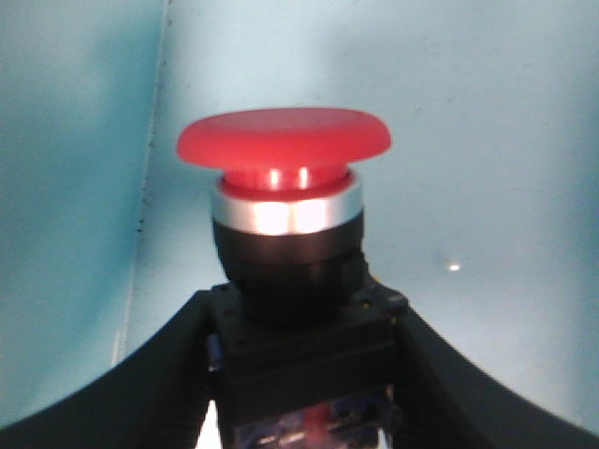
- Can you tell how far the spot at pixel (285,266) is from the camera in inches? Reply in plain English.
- I'd estimate 3.6 in.
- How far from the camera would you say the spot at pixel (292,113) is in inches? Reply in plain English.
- Depth: 4.4 in.
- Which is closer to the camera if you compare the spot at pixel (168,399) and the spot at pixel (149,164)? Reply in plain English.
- I'd say the spot at pixel (168,399).
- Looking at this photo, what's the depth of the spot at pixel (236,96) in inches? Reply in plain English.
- Somewhere near 6.9 in.
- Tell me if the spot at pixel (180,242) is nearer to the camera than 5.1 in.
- no
